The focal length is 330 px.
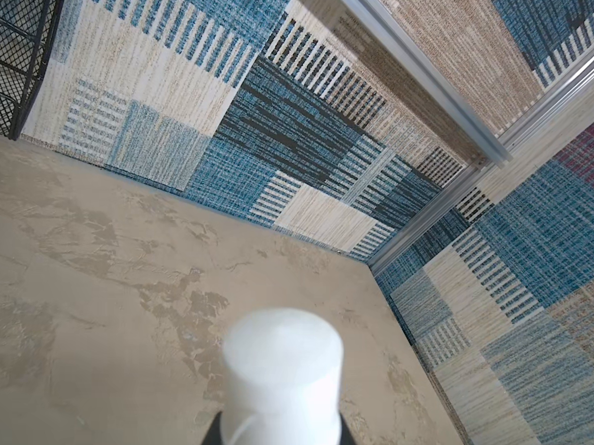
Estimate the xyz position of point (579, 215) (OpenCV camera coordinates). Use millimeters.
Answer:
(518, -10, 646)

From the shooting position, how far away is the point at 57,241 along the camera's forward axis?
0.364 m

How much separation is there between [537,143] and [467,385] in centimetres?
49.3

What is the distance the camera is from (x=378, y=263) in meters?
0.926

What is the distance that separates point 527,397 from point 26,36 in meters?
0.923

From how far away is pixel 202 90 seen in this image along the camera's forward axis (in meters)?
0.505

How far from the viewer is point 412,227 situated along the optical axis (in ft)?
2.882

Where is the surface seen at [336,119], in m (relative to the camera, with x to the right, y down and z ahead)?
(0.068, -0.172, 0.617)

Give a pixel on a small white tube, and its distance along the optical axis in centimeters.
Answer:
[282, 361], 5.7 centimeters

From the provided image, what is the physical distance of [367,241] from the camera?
2.875 feet

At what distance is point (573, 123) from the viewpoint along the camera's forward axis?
0.695m

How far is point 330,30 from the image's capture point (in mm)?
511

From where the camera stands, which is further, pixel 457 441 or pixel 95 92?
pixel 457 441

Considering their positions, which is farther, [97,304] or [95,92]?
[95,92]

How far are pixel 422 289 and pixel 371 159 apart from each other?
13.48 inches

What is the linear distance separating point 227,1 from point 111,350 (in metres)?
0.420

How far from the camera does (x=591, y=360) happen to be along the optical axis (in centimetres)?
57.7

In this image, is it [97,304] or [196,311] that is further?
[196,311]
